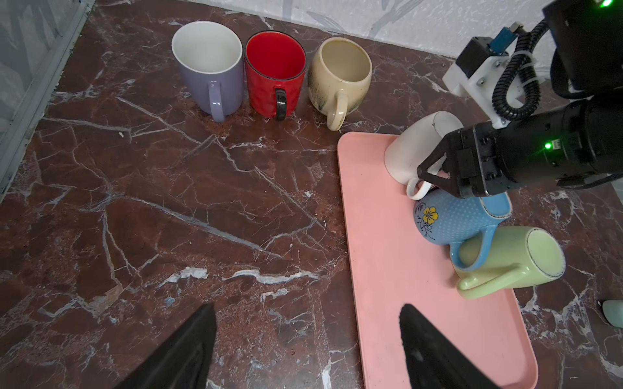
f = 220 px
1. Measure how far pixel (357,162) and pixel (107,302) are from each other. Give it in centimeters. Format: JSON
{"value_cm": 37.6}
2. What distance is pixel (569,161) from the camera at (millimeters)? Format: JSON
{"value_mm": 165}
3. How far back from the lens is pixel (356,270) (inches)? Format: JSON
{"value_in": 12.5}
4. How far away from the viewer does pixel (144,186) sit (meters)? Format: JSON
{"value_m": 0.297}
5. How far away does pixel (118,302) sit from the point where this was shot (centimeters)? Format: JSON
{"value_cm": 25.0}
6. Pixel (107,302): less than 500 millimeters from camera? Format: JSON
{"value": true}
